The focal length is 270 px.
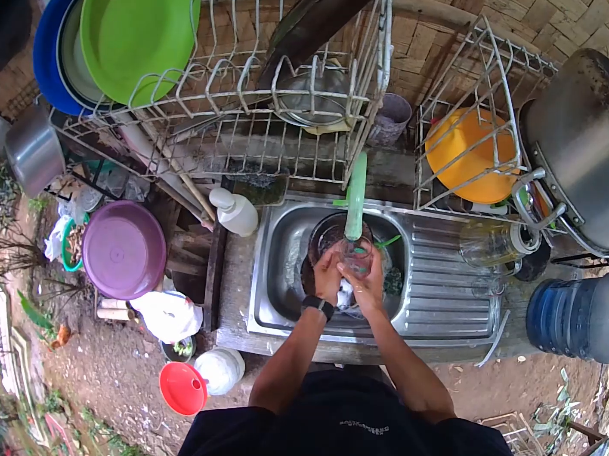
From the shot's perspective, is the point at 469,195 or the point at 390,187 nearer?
the point at 469,195

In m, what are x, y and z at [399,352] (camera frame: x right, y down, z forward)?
(0.168, 0.228, 0.423)

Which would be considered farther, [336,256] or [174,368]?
[174,368]

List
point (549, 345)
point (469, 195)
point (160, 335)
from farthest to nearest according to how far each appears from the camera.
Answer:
point (160, 335)
point (549, 345)
point (469, 195)

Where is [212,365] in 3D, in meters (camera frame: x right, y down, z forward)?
(-0.491, 0.677, 1.157)

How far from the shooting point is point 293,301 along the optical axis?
784 mm

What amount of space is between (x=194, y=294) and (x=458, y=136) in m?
1.38

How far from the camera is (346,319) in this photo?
0.72 meters

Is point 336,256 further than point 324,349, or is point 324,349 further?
point 324,349

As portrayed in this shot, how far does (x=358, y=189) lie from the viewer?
1.364 ft

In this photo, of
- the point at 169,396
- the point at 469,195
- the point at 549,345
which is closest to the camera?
the point at 469,195

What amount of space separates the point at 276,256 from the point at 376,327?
15.49 inches

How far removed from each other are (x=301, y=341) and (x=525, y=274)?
72.4cm

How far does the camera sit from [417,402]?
347 mm

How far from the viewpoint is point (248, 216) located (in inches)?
24.86

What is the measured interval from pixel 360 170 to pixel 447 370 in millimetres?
1576

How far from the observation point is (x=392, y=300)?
0.70m

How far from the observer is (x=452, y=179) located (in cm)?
41.5

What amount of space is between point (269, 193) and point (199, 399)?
1.06 m

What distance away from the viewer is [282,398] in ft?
1.15

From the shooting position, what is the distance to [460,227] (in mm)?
700

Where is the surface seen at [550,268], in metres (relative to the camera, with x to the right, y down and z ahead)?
(0.878, 0.134, 0.638)

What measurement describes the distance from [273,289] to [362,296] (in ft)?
1.08
